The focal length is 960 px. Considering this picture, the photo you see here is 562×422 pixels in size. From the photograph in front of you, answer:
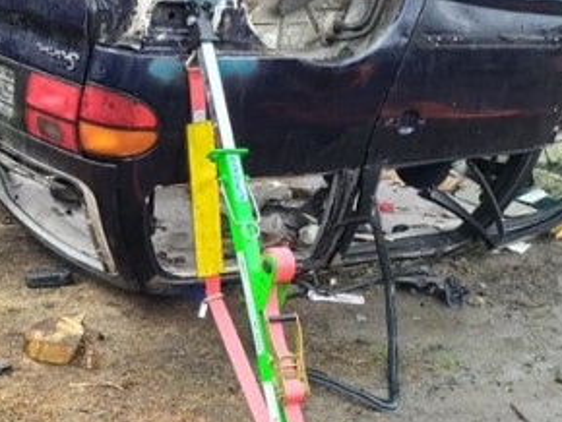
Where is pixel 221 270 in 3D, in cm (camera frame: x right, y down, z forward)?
(-19, 19, 311)

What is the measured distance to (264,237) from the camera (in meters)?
3.85

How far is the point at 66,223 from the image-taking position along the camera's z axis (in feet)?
12.8

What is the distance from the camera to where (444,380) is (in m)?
3.53

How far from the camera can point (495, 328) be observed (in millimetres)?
4003

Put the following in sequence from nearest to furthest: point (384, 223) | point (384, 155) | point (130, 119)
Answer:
point (130, 119)
point (384, 155)
point (384, 223)

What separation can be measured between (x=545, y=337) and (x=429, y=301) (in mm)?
469

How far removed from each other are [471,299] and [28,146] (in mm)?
2069

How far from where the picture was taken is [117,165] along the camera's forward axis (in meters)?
2.89

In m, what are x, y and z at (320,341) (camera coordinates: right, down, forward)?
(0.14, 0.48, 3.67)

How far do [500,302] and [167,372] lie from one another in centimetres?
163

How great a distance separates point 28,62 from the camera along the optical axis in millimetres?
3023

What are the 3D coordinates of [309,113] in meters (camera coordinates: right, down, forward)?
(0.09, -0.32, 3.13)

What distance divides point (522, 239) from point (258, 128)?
68.2 inches

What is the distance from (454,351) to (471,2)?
130 centimetres

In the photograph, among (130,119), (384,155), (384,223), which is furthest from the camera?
(384,223)

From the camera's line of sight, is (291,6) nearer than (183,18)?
No

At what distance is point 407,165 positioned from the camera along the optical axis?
11.4 ft

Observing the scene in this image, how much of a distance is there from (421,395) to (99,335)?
1.14m

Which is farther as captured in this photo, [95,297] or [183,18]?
[95,297]

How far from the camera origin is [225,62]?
2957 millimetres

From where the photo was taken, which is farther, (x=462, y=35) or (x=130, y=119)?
(x=462, y=35)

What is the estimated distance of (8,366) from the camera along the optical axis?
3169mm
